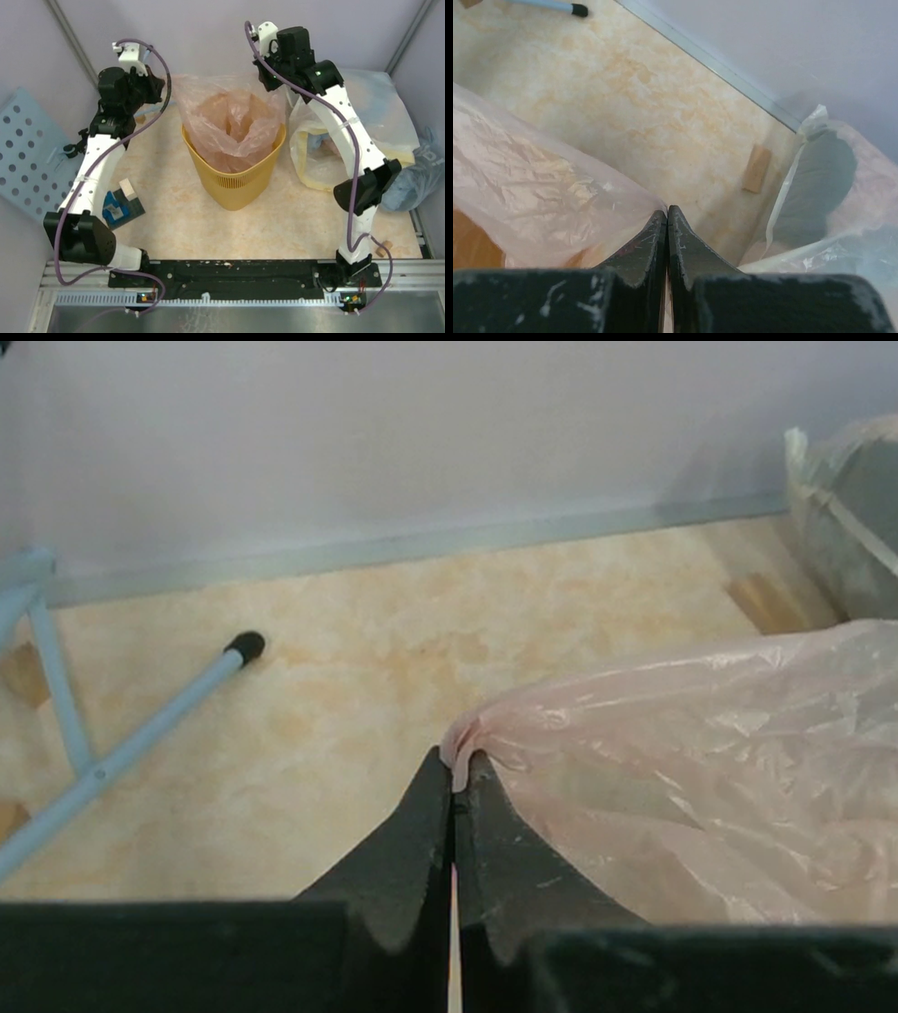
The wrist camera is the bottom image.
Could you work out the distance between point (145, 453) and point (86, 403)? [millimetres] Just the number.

49

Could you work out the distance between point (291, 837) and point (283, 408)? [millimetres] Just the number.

260

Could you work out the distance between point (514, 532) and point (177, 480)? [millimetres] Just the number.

254

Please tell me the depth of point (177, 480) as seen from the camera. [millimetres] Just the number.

500

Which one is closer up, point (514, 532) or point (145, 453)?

point (145, 453)

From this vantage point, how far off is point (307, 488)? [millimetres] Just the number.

538

